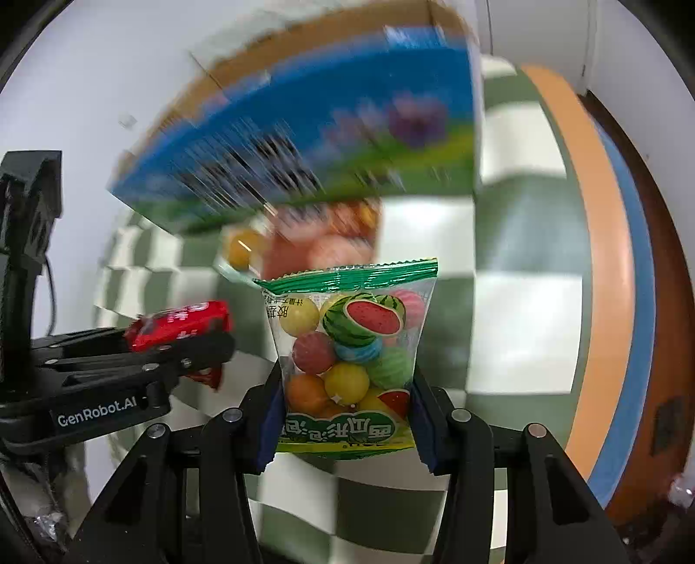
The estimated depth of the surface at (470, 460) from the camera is 2.3in.
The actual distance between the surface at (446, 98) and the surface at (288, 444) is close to 7.5in.
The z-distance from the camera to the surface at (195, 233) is 11.5in.
